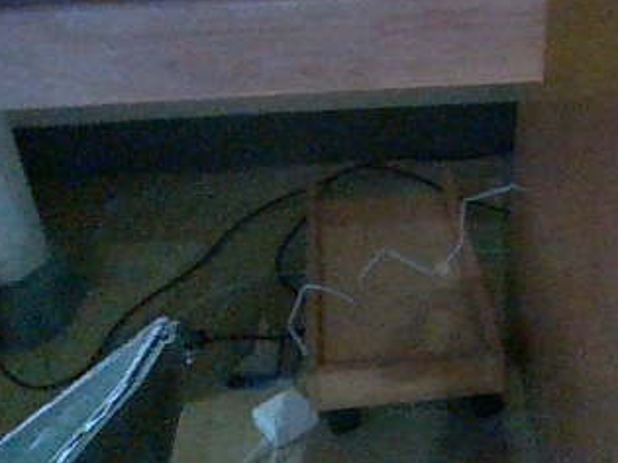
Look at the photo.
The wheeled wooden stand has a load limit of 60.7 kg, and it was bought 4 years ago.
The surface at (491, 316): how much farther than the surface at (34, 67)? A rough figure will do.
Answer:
26 inches
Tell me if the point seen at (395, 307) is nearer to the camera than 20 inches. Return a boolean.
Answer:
false
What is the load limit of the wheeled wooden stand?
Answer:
60.7 kg
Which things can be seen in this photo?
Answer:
A wooden tray-like stand on wheels, black and white cables, a white plug-like block, wooden furniture panels and a pale column are in view.
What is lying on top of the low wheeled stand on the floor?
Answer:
A thin, kinked white cable is lying on the wheeled stand.
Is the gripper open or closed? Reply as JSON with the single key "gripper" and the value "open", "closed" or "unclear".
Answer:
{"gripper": "unclear"}
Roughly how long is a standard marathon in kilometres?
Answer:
About 42 kilometres
